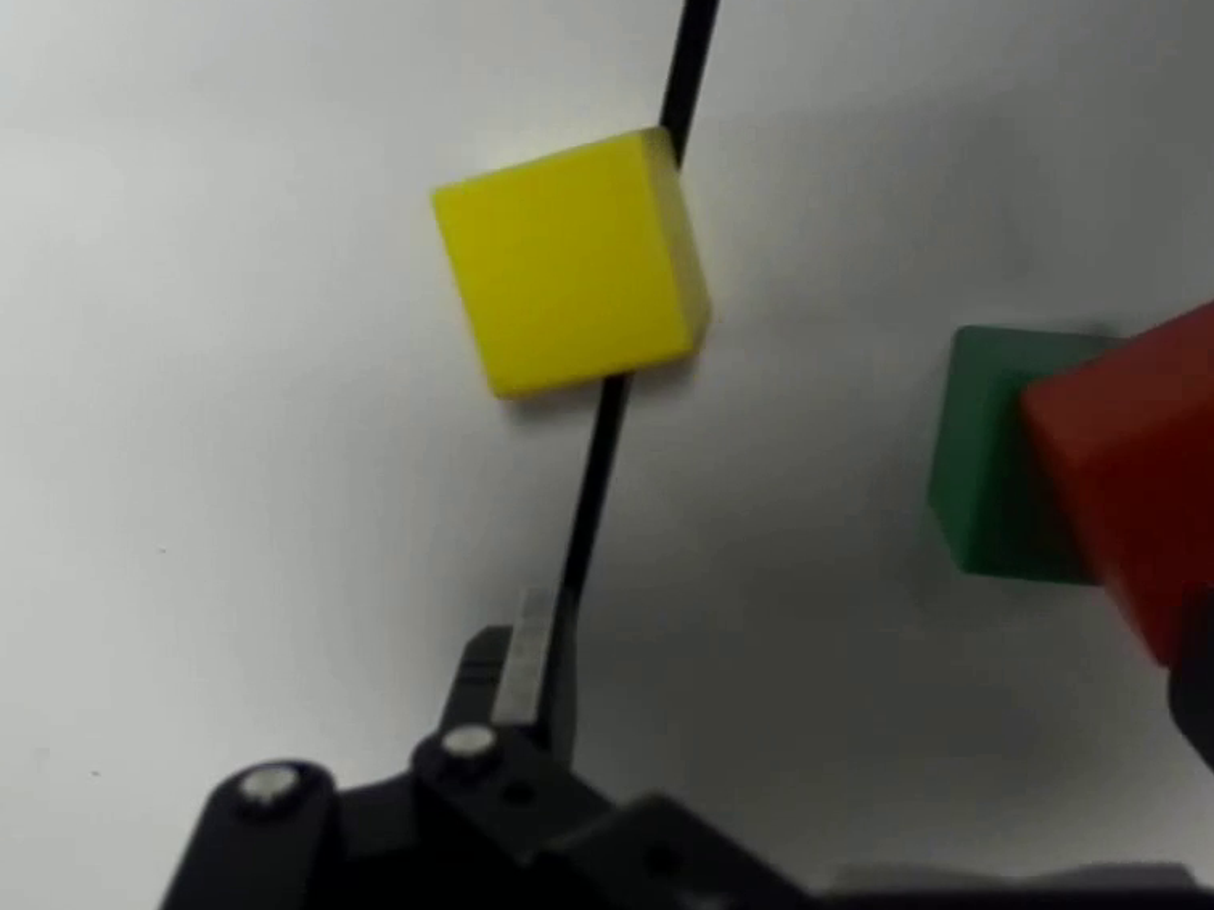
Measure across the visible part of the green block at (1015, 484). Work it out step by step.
Physical size ≈ 6.1 cm
Edge pixels: (1007, 576), (1031, 331)
Apparent size = √((1031 - 1007)² + (576 - 331)²) = 246 px
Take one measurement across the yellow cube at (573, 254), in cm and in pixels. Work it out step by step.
Physical size ≈ 4.9 cm
Edge pixels: (547, 157), (607, 376)
Apparent size = √((607 - 547)² + (376 - 157)²) = 227 px
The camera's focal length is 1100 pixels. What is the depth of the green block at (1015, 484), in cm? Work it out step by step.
Depth = focal length · physical size / apparent size = 1100 · 6.1 / 246 = 27.3 cm
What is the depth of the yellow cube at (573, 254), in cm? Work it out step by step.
Depth = focal length · physical size / apparent size = 1100 · 4.9 / 227 = 23.7 cm
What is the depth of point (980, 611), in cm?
31.5
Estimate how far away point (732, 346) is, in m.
0.29
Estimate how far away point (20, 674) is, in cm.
35.5
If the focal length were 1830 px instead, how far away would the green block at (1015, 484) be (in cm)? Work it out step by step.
Depth = focal length · physical size / apparent size = 1830 · 6.1 / 246 = 45.4 cm
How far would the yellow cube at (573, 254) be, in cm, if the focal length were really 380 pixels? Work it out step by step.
Depth = focal length · physical size / apparent size = 380 · 4.9 / 227 = 8.2 cm
